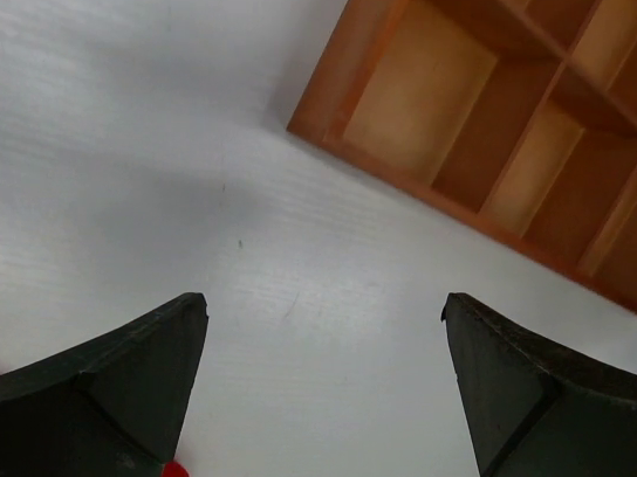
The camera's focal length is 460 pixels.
Query: Please tell me the depth of pixel (74,269) as seen from the camera. No need to be exact. Say it as you would aloud.
Result: Two hundred nine millimetres
Query: Please tell me the depth of pixel (436,372) as seen from the camera. No need to be exact. Say it as you would aloud.
Result: Three hundred five millimetres
Query: Please tell me the depth of pixel (252,37) as seen from the camera. No need to be exact. Say it as you would aloud.
Result: Two hundred three millimetres
Query: Please tell me the depth of pixel (354,437) as seen from the camera. No need to be exact. Say it as you would aloud.
Result: Two hundred ninety-nine millimetres
